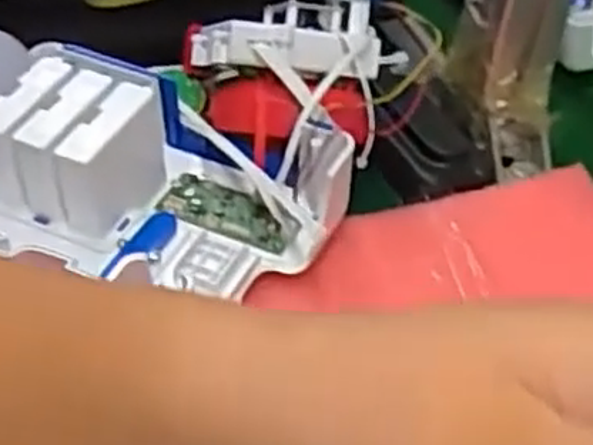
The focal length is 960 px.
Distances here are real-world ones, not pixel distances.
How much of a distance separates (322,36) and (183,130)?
8.6 centimetres

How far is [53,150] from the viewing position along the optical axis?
42.6cm

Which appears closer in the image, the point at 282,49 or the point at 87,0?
the point at 282,49

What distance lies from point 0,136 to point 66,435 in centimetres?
25.3

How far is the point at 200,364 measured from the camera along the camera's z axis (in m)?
0.19

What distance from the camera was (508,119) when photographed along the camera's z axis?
543 millimetres

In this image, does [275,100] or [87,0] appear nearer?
[275,100]

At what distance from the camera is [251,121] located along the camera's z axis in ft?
1.59

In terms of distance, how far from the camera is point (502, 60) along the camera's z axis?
52.7 cm

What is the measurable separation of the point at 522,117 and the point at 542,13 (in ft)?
0.19

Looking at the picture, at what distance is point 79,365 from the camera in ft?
0.67

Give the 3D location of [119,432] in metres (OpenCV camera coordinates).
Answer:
(-0.039, 0.046, 0.205)

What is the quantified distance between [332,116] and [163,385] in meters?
0.29

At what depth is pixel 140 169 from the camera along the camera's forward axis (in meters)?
0.50

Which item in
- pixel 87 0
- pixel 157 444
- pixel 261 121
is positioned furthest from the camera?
pixel 87 0

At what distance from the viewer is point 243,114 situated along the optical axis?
1.601 feet

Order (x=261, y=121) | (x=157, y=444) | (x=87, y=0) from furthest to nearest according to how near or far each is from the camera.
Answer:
(x=87, y=0), (x=261, y=121), (x=157, y=444)

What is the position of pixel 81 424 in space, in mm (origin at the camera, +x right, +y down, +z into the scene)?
(-48, 45, 210)

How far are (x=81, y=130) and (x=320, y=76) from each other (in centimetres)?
12.8

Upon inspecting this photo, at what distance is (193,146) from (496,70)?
168mm

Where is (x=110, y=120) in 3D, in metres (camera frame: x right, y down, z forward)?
(-0.087, -0.047, 0.446)

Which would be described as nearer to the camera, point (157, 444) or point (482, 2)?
point (157, 444)

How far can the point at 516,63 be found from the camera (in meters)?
0.53
